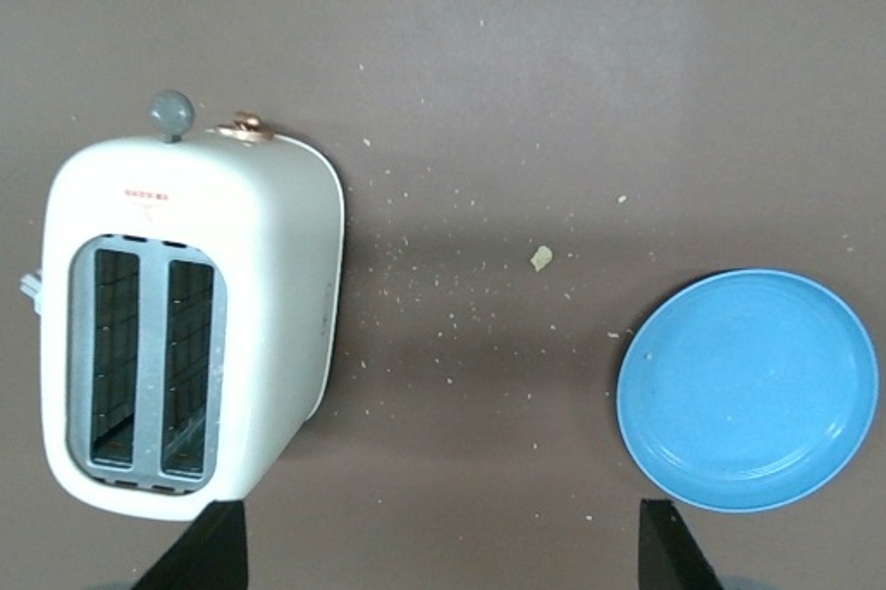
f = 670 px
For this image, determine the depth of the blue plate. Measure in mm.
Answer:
524 millimeters
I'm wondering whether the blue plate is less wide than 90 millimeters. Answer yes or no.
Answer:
no
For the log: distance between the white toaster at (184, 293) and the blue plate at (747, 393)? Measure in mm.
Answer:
413 millimeters
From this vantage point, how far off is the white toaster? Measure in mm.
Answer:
373 millimeters
